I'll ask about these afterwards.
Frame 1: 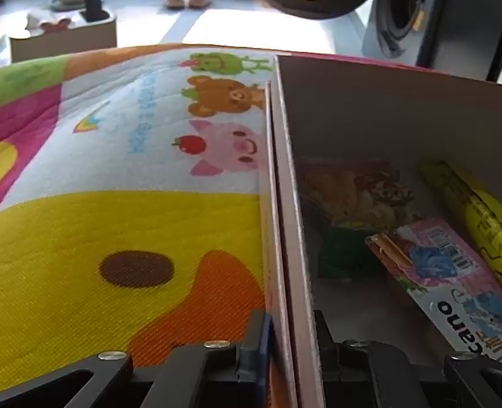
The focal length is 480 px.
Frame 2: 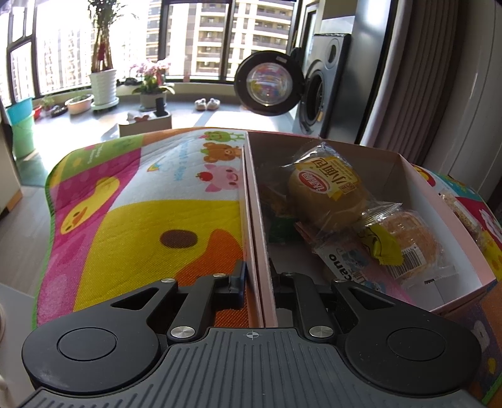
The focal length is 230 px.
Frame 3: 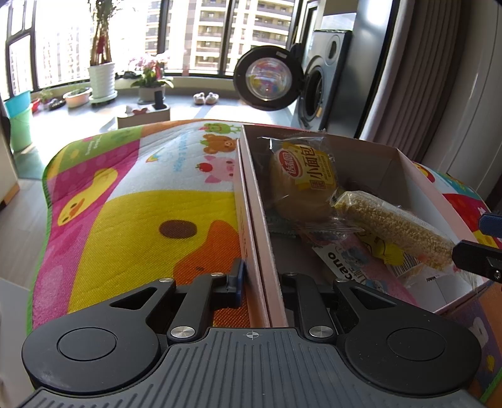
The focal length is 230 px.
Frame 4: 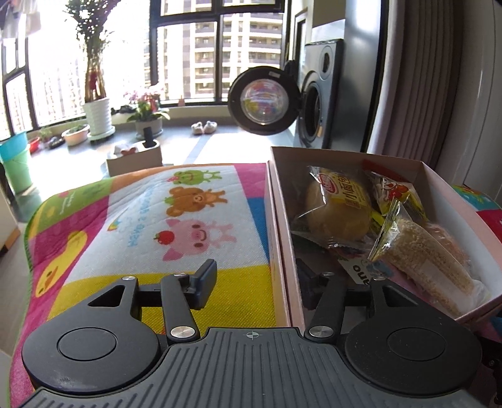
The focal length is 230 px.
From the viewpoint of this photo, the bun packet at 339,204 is 0.174 meters away.
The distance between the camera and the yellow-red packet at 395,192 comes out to 0.193 meters.
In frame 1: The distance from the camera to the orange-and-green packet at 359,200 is 0.228 meters.
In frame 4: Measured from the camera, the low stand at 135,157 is 0.851 meters away.
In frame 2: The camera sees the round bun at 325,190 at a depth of 0.178 meters.
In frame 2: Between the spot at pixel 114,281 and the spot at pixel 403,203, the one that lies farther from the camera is the spot at pixel 403,203.
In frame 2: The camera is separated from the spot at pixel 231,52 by 2.107 meters.
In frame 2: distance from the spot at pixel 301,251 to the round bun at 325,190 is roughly 0.062 meters
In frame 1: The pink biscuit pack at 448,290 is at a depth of 0.182 meters.
